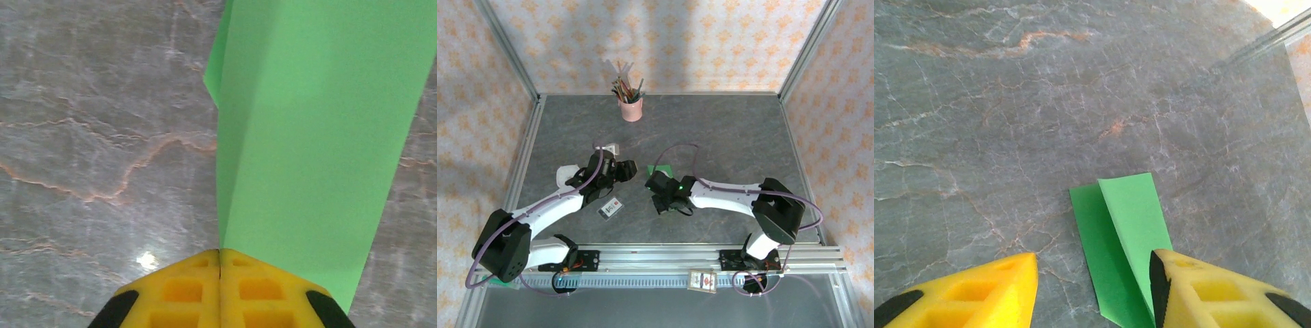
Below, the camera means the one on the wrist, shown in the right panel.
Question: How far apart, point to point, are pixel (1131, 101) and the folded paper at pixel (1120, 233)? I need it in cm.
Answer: 14.0 cm

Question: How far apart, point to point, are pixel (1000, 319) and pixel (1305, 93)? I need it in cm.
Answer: 83.6 cm

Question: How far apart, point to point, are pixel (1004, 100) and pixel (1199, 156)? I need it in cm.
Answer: 24.1 cm

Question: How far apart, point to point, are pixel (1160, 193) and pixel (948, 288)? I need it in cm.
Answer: 23.5 cm

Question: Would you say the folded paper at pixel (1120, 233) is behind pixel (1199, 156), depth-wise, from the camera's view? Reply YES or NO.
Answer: NO

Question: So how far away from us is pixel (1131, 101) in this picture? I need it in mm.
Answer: 288 mm

